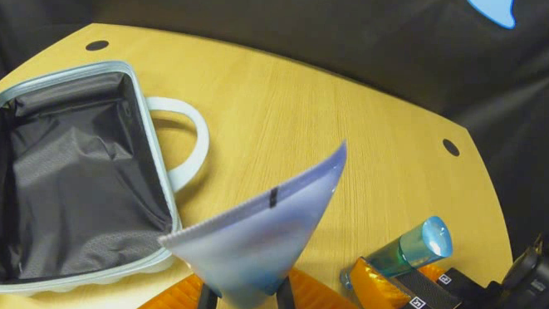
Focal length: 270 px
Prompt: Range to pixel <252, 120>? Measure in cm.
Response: 40.2 cm.

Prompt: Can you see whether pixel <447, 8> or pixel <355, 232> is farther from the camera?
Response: Pixel <447, 8>.

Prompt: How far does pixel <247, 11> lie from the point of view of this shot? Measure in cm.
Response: 46.6 cm.

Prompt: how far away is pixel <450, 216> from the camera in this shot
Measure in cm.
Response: 37.7 cm.

